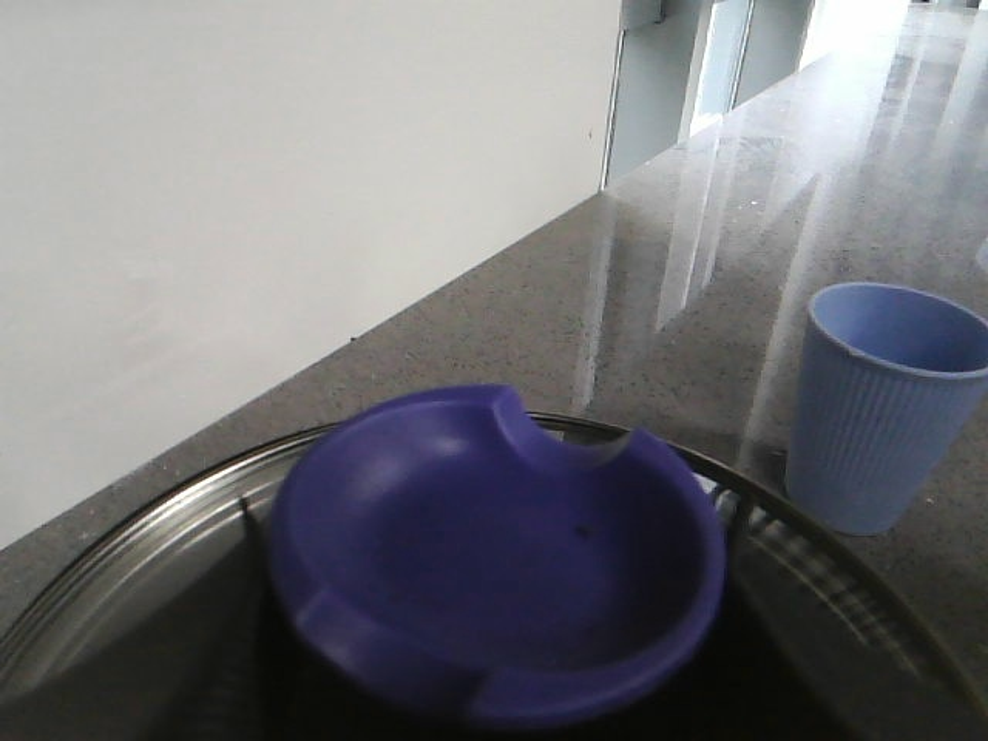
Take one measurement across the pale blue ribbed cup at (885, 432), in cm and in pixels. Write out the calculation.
Physical size ≈ 12.4 cm
Endpoints: (872, 533), (906, 287)
Apparent size = sqrt((906 - 872)^2 + (533 - 287)^2) = 248 px
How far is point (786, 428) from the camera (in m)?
0.454
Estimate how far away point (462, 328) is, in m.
0.529
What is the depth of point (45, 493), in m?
0.356
